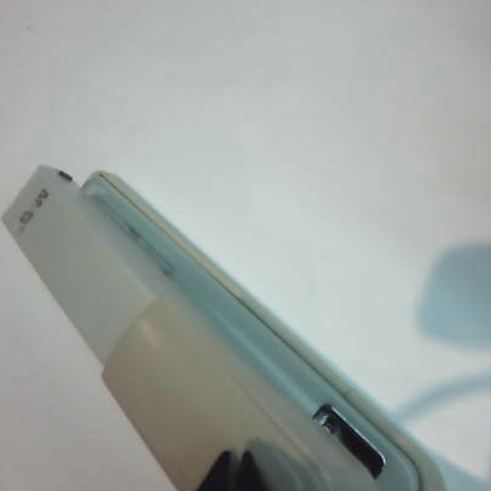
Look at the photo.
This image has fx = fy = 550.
Going 1.9 centimetres along the direction the fingers point: short of the stapler at <174, 360> still?
a) Yes b) No
=> a) Yes
How much lateral travel brings the tool tip in line with the stapler at <174, 360>?
=> left 1.7 centimetres
